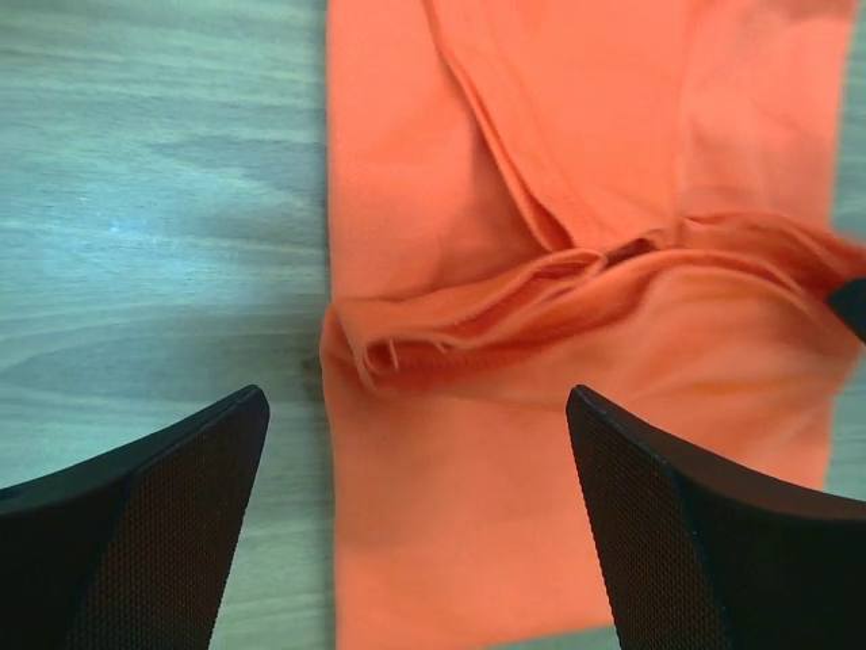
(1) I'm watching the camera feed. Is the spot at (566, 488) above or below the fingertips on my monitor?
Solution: Below
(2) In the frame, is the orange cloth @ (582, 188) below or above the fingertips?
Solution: Above
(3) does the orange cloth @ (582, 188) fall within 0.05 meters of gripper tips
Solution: No
